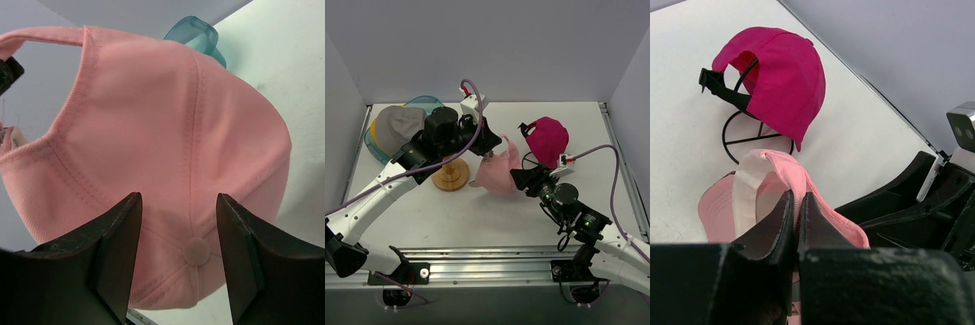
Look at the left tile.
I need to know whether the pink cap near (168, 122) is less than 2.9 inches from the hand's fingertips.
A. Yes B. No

A

